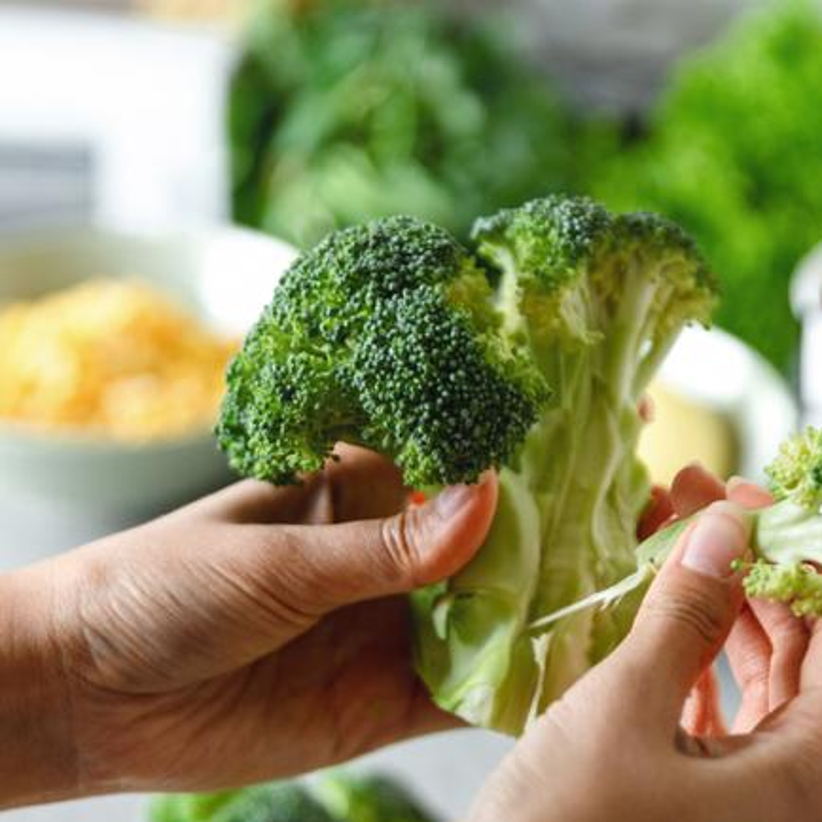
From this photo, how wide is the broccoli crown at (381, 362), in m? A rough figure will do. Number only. 0.08
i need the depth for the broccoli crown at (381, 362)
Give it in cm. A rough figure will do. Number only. 70
